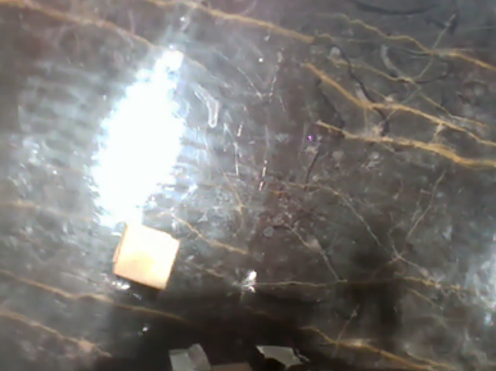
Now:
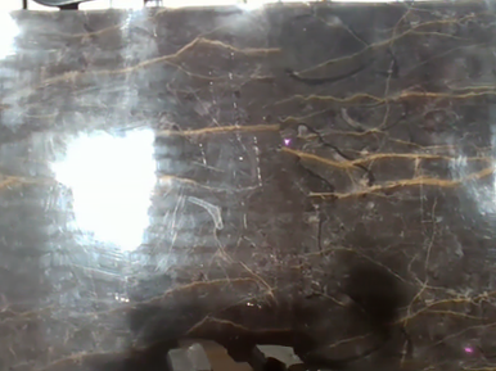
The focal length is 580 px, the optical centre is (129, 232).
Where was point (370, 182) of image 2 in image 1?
[383, 132]
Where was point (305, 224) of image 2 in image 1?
[300, 151]
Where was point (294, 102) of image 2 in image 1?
[337, 21]
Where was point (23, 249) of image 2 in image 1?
[4, 76]
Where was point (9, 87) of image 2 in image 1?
out of view
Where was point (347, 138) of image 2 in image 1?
[377, 78]
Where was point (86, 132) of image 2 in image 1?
out of view
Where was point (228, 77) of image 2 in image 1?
out of view
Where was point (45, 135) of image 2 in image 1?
out of view
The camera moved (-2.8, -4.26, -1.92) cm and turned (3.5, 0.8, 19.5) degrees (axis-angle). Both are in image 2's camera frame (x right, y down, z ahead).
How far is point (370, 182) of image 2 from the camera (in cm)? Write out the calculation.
Same point in image 1: (383, 132)
Lens distortion: small
Without the rotation = (383, 132) rotated by (-3.5, -0.8, -19.5) degrees = (329, 92)
Disparity in y = 92 − 182 = -90 px
Pixels from centre = 92 − 232 = -140 px
Depth = (focal length × move down − pixels from centre × move ahead) / disparity = (580 × (-4.26) − (-140) × (-1.92)) / (-90) = (-2470.8 − 268.8) / (-90) = -2739.6 / (-90) = 30.4 cm
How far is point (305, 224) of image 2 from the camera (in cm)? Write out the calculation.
Same point in image 1: (300, 151)
Lens distortion: small
Without the rotation = (300, 151) rotated by (-3.5, -0.8, -19.5) degrees = (259, 136)
Disparity in y = 136 − 224 = -88 px
Pixels from centre = 136 − 232 = -96 px
Depth = (focal length × move down − pixels from centre × move ahead) / disparity = (580 × (-4.26) − (-96) × (-1.92)) / (-88) = (-2470.8 − 184.32) / (-88) = -2655.12 / (-88) = 30.2 cm
